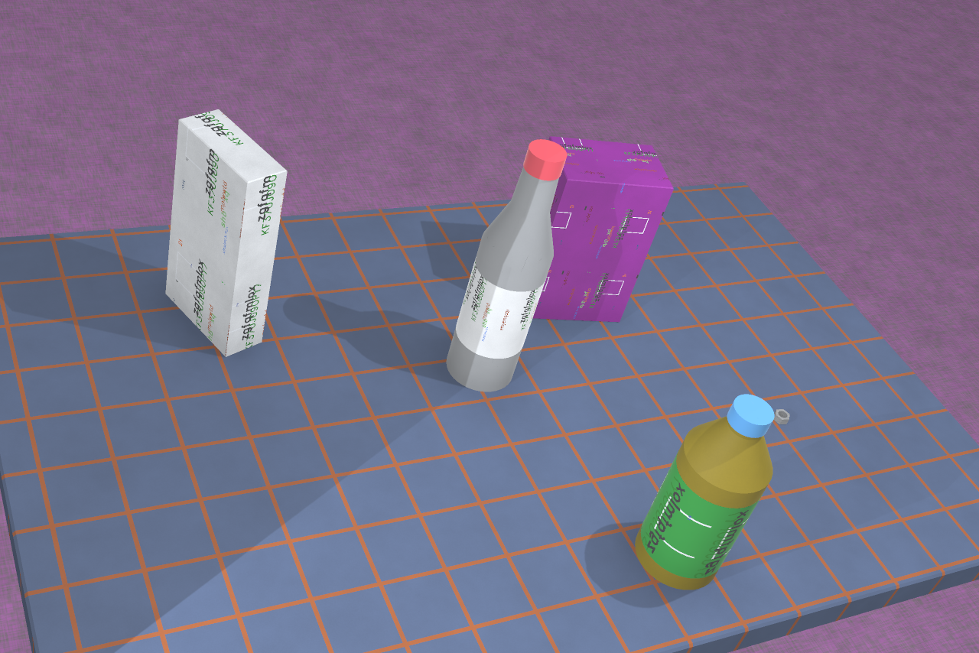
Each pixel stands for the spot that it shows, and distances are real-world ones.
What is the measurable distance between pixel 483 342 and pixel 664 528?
21.8 cm

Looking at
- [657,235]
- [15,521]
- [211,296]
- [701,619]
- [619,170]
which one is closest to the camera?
[15,521]

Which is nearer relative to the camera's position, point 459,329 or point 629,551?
point 629,551

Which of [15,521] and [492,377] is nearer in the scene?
[15,521]

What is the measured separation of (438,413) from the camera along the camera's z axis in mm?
1008

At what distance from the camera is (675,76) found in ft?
9.57

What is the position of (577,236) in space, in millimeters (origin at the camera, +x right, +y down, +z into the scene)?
(78, -80, 1069)

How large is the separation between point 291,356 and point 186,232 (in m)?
0.13

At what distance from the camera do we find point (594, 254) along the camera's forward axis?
1.09 meters

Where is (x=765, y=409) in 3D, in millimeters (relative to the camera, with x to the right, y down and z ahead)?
(195, 58, 850)

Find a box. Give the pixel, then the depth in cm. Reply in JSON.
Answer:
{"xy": [601, 228], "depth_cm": 106.8}

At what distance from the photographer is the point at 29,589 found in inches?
31.45

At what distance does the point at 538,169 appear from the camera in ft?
2.98

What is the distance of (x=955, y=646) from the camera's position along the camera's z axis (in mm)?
1773

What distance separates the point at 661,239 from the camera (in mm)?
1276

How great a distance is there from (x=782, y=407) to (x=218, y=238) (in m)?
0.53

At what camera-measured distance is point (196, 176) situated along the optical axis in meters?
0.93

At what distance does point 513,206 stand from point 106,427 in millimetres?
354
